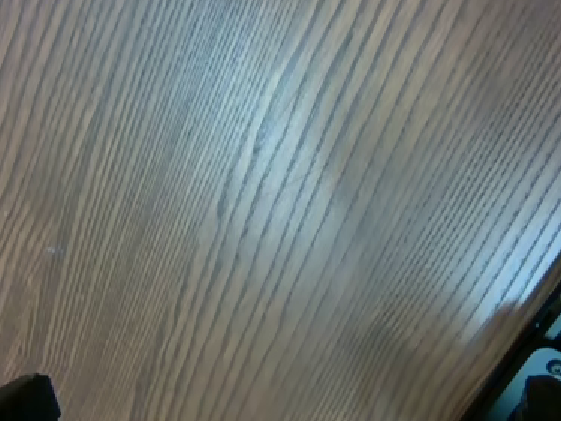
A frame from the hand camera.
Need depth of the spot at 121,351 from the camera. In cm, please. 34.2
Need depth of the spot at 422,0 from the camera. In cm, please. 25.9
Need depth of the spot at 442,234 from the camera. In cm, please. 28.6
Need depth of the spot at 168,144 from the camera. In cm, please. 30.0
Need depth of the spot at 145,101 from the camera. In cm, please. 29.6
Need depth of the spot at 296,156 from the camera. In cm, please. 28.9
